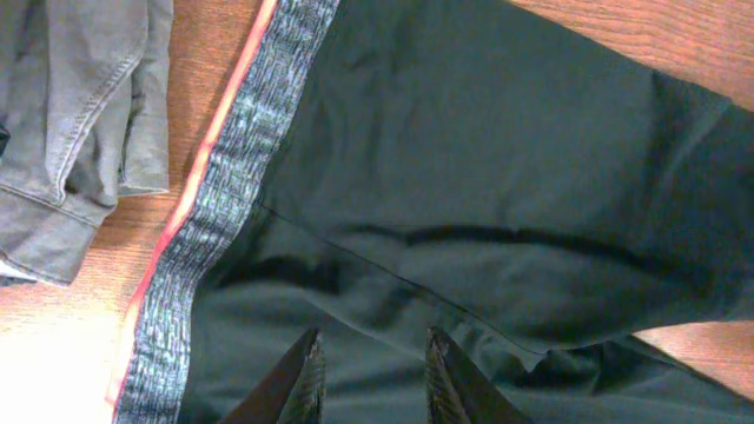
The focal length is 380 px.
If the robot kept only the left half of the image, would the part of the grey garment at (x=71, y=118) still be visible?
yes

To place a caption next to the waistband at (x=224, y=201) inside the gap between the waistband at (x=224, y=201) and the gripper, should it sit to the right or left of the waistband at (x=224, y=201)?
right

